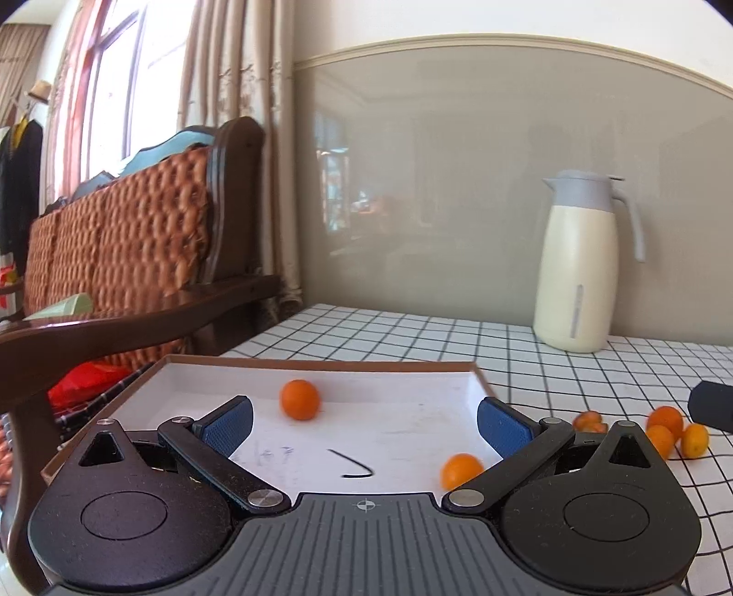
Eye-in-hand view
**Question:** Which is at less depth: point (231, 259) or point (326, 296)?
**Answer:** Point (231, 259)

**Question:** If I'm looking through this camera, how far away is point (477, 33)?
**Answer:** 469 millimetres

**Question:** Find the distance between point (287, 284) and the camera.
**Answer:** 717 millimetres

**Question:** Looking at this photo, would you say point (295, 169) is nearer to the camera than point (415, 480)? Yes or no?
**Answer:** No

